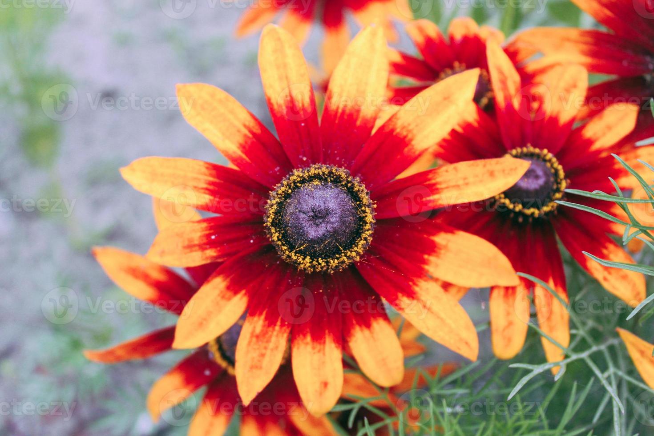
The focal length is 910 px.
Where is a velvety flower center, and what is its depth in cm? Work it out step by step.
Pixel: (320, 218)
Endpoints: (268, 203), (371, 234)
Size in the image = √((371 - 268)² + (234 - 203)²) = 108 px
Actual size ≈ 2.6 cm
Depth = focal length × actual size / size in the image = 910 × 2.6 / 108 = 21.9 cm
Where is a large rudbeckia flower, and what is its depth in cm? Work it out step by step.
Pixel: (324, 221)
Endpoints: (285, 31), (334, 401)
Size in the image = √((334 - 285)² + (401 - 31)²) = 373 px
Actual size ≈ 8.7 cm
Depth = focal length × actual size / size in the image = 910 × 8.7 / 373 = 21.2 cm
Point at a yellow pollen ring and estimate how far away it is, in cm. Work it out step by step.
Pixel: (318, 179)
Endpoints: (267, 203), (371, 231)
Size in the image = √((371 - 267)² + (231 - 203)²) = 108 px
Actual size ≈ 2.6 cm
Depth = focal length × actual size / size in the image = 910 × 2.6 / 108 = 21.9 cm
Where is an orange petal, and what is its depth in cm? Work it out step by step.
Pixel: (449, 186)
Endpoints: (377, 203), (528, 167)
Size in the image = √((528 - 377)² + (203 - 167)²) = 155 px
Actual size ≈ 3.5 cm
Depth = focal length × actual size / size in the image = 910 × 3.5 / 155 = 20.5 cm
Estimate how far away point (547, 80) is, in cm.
23.1
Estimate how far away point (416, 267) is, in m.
0.211
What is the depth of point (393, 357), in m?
0.207
